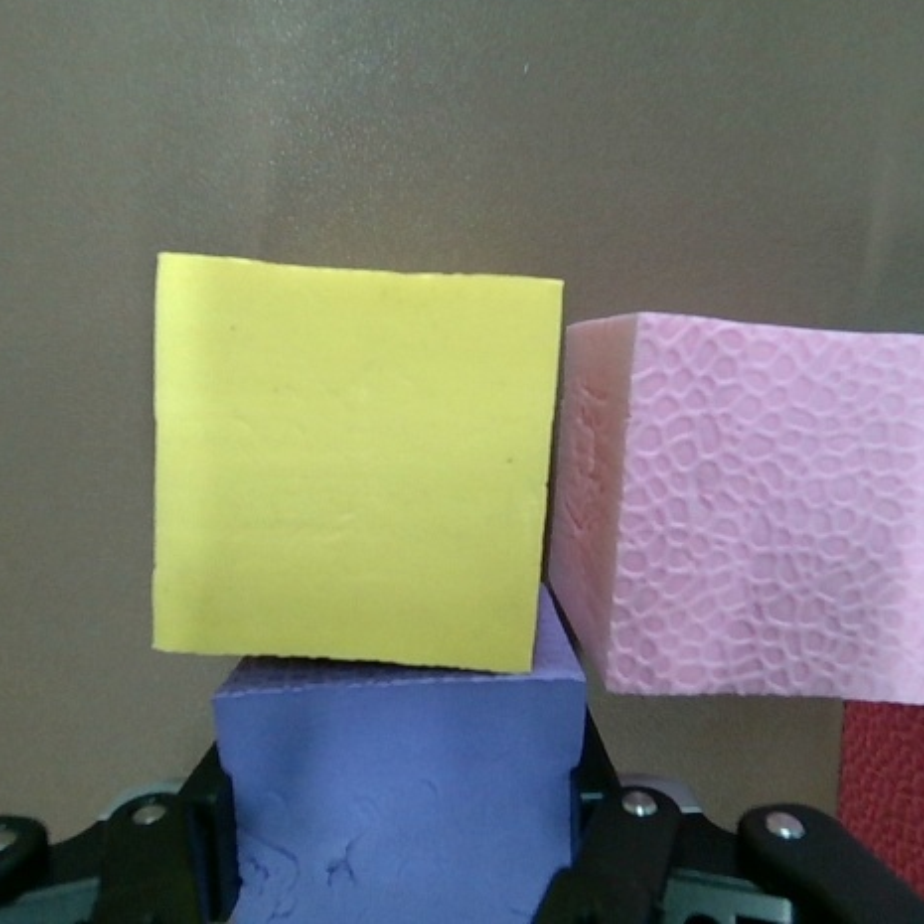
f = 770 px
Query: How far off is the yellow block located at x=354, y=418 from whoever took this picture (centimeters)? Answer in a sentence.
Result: The distance from the camera to the yellow block located at x=354, y=418 is 11.4 centimeters.
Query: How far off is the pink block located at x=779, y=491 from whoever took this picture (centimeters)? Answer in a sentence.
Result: The distance from the camera to the pink block located at x=779, y=491 is 11.6 centimeters.
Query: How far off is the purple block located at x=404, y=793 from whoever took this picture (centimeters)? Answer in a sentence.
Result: The distance from the camera to the purple block located at x=404, y=793 is 12.3 centimeters.
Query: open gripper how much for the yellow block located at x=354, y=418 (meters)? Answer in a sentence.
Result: The yellow block located at x=354, y=418 is approximately 0.058 meters in width.
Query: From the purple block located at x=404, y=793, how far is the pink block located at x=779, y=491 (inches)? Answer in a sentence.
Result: The estimated distance from the pink block located at x=779, y=491 to the purple block located at x=404, y=793 is 3.0 inches.
